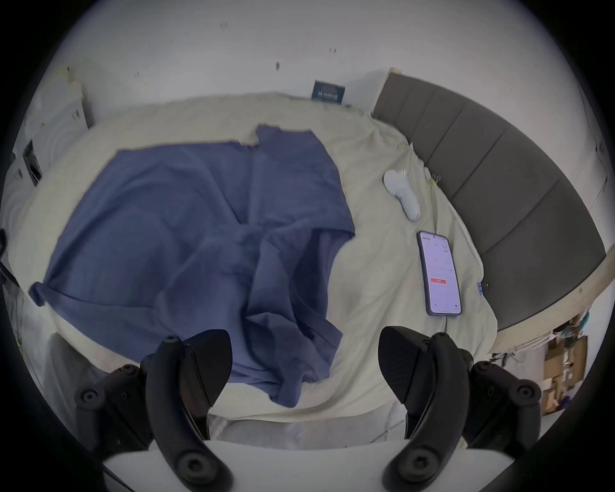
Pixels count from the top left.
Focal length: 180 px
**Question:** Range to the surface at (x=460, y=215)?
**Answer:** 32.6 cm

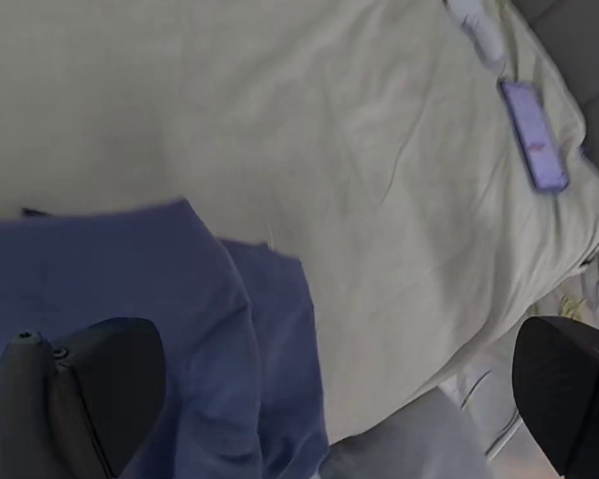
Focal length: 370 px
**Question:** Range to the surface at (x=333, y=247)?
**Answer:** 24.9 cm

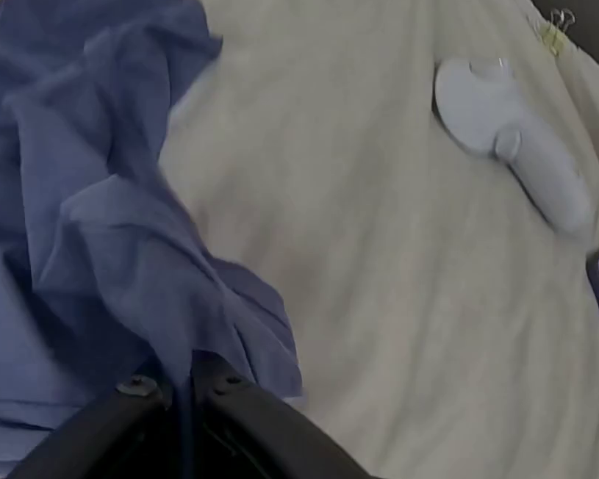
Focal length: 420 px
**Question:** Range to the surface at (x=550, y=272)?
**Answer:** 22.5 cm

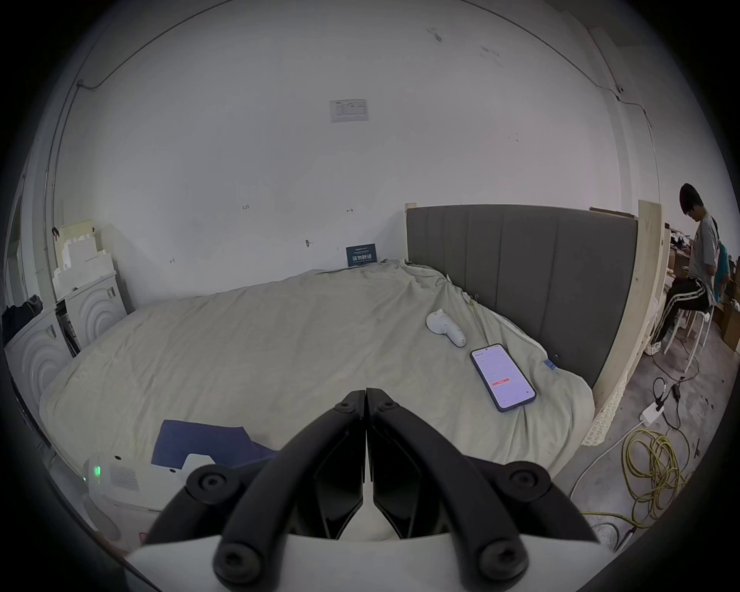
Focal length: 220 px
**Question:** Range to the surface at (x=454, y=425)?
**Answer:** 29.1 cm

